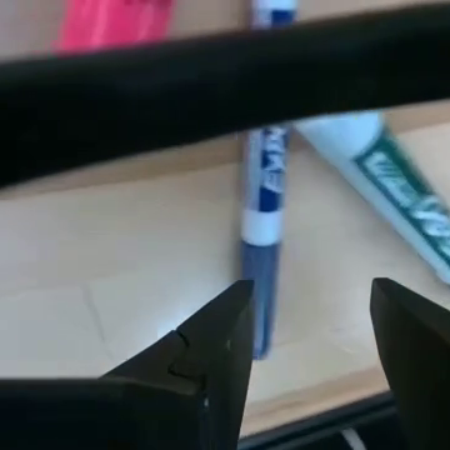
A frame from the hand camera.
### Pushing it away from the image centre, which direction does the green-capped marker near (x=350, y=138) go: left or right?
right

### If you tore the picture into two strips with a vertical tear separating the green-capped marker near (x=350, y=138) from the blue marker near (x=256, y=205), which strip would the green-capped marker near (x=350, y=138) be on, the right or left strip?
right

